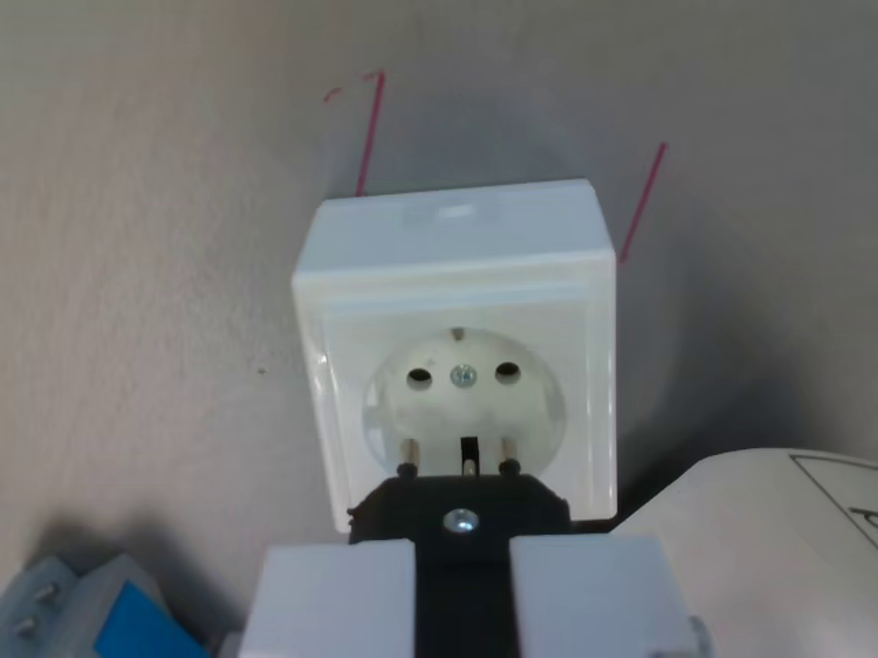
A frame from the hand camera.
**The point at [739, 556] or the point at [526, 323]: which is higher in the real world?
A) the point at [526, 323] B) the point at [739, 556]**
A) the point at [526, 323]

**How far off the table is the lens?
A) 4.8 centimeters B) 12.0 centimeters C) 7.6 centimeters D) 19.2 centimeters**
D) 19.2 centimeters

